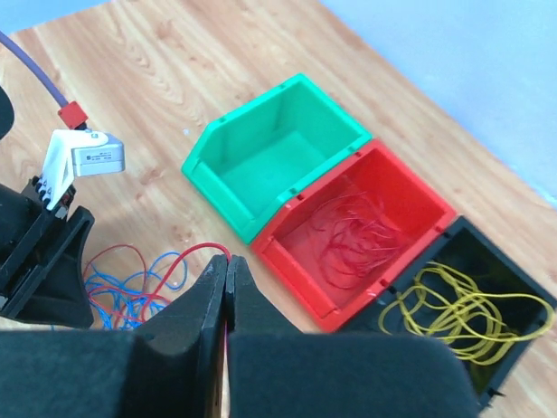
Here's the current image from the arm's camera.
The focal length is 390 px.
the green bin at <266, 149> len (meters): 0.184
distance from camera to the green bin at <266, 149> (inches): 19.9
